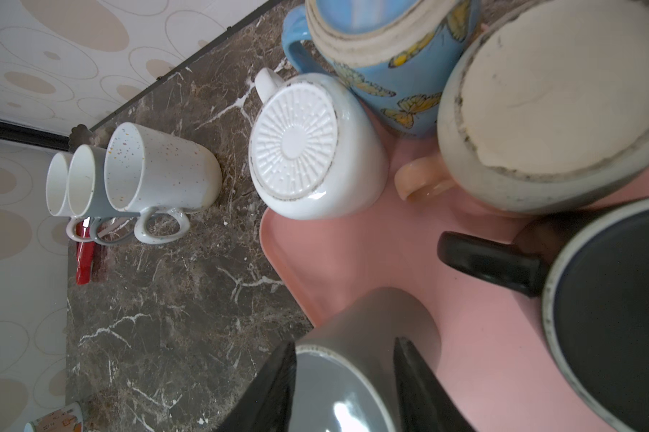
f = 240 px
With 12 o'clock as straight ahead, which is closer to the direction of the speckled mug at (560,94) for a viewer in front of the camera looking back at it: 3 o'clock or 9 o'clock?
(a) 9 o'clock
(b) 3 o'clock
(a) 9 o'clock
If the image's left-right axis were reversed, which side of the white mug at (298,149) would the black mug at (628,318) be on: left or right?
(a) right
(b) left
(b) left
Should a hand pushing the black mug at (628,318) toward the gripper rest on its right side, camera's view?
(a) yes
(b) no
(a) yes
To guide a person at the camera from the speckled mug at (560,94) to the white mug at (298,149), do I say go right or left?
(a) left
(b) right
(a) left
